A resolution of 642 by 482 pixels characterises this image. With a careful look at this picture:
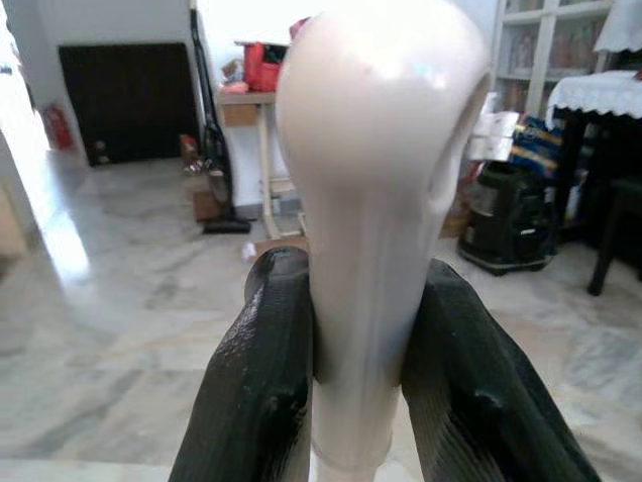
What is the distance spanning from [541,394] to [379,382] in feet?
0.099

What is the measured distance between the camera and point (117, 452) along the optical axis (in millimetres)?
983

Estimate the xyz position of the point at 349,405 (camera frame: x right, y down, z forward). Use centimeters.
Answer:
(0.6, 3.5, 8.7)

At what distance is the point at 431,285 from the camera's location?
0.078 meters

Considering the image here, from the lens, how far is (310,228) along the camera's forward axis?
65mm

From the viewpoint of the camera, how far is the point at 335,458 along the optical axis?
10.4 cm

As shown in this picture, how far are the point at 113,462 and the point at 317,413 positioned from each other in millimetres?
1099

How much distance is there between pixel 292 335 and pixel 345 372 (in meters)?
0.019

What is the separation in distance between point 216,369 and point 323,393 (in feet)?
0.102

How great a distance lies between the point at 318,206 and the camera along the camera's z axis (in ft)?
0.198

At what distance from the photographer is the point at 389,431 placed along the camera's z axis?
103 millimetres

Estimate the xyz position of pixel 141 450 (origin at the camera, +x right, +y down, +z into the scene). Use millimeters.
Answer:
(-427, 499, 983)

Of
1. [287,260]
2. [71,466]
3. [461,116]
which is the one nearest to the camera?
[461,116]

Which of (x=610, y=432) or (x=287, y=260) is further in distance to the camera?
(x=610, y=432)

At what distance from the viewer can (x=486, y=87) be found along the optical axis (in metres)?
0.063

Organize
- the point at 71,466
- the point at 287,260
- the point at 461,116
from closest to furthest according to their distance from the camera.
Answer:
the point at 461,116, the point at 287,260, the point at 71,466

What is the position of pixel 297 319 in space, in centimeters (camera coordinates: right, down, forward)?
(-0.4, 1.3, 6.9)

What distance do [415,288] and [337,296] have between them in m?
0.013

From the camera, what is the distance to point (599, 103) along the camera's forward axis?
140.9cm

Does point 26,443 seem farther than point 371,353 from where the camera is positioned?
Yes

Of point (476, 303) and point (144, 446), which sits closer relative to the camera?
point (476, 303)

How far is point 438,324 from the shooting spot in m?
0.070
